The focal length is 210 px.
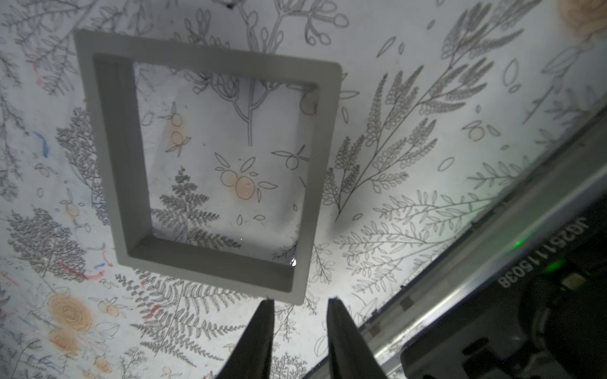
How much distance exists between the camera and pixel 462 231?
0.391ft

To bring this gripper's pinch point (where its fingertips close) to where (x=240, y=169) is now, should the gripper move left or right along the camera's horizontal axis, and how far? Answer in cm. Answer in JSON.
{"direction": "left", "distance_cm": 3.3}

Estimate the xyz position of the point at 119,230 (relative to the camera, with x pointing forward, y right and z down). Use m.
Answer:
(0.117, -0.100, 0.021)

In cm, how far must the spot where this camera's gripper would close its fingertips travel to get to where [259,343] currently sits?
3.1

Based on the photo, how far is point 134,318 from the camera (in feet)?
0.547

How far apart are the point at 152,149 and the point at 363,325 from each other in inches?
6.60

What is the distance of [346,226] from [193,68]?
0.332 ft

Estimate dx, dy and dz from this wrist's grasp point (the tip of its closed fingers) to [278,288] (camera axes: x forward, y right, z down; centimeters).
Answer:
(2.2, -1.2, 0.0)

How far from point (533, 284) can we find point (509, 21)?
0.371 ft

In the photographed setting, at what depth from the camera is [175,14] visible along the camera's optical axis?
0.313 feet

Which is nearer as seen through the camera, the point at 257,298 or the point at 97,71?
the point at 97,71

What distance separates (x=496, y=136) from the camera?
9.5 cm

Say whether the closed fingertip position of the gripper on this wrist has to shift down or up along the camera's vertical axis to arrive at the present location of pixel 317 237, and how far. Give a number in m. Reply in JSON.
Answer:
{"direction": "up", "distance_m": 0.025}

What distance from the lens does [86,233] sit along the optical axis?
0.145m

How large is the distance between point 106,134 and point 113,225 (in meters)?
0.046

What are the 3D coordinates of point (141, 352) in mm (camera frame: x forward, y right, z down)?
(180, -135, 130)

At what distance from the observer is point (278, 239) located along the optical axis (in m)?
0.126

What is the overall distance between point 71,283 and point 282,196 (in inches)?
7.28

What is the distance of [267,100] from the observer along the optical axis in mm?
102

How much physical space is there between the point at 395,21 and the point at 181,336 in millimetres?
232

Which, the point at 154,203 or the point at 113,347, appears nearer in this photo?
the point at 154,203

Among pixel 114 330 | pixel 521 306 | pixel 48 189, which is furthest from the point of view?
pixel 114 330

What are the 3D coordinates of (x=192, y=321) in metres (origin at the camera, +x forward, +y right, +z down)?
(0.159, -0.081, 0.093)

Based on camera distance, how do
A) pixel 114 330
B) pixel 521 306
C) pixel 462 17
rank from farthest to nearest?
pixel 114 330 > pixel 521 306 > pixel 462 17

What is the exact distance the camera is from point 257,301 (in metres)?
0.144

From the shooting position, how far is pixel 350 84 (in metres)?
0.096

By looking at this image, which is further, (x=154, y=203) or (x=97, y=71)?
(x=154, y=203)
